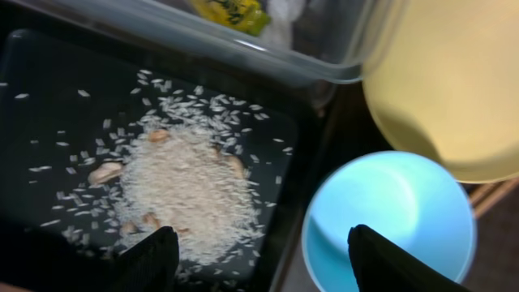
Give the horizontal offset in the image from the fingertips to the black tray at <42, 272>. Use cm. Something like 18.7 cm to the left.
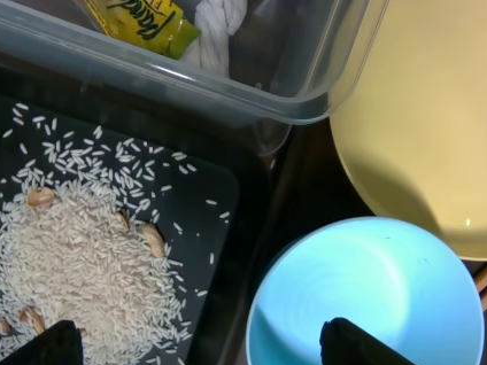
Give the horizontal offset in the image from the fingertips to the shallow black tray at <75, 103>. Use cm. Something like 7.0 cm to the left.
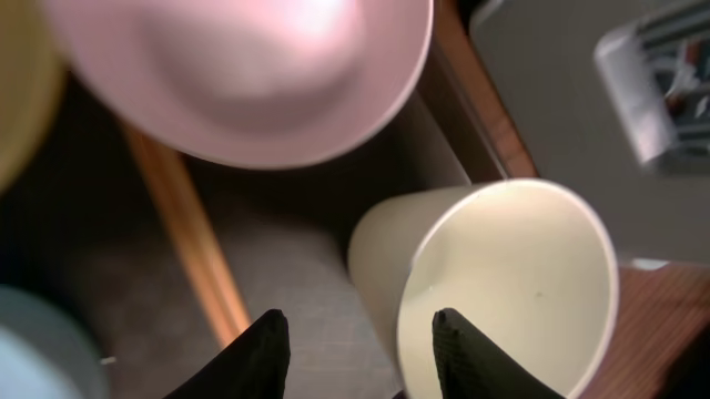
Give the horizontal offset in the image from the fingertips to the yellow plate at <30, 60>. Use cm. Something like 11.8 cm to the left.
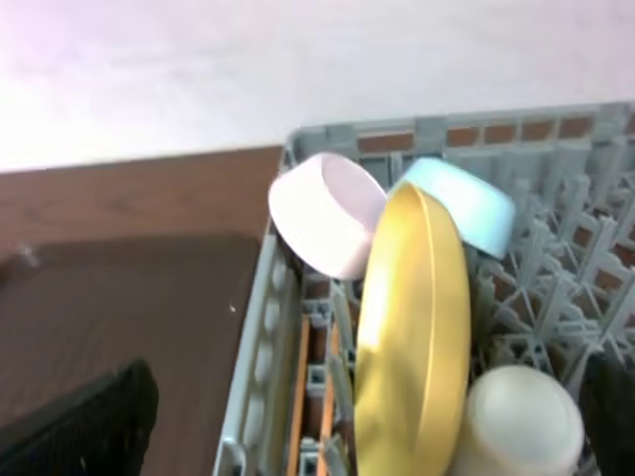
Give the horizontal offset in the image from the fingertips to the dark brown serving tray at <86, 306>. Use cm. Something like 28.1 cm to the left.
